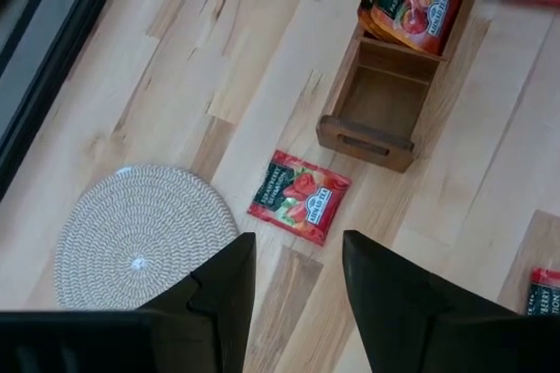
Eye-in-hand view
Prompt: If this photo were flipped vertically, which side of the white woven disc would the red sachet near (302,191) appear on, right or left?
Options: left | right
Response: right

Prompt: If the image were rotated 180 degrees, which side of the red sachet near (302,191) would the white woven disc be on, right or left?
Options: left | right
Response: right

